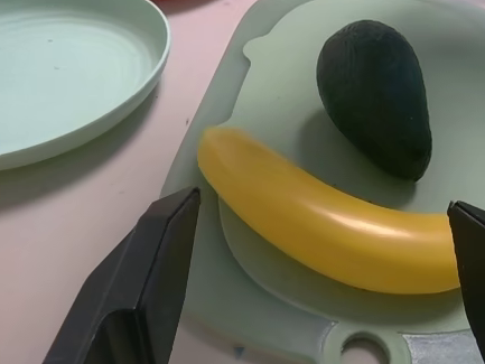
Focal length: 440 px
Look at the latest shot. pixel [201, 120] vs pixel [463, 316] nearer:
pixel [463, 316]
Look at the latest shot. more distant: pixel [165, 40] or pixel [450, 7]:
pixel [450, 7]
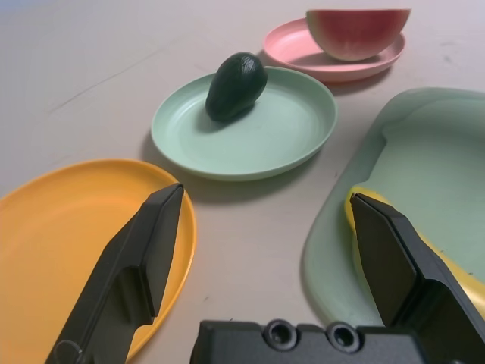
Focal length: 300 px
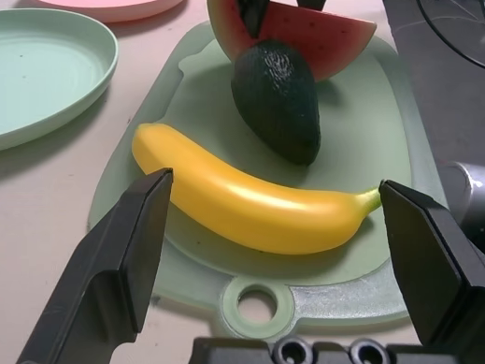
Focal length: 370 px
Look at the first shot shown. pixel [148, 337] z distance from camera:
8.8 cm
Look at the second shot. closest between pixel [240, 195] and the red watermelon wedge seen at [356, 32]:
pixel [240, 195]
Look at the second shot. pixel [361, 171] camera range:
27.3 cm
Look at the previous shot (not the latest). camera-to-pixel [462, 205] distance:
23.5 cm
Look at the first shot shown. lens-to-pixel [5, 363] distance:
18.6 cm
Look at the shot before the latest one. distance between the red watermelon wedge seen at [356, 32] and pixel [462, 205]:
26.3 cm
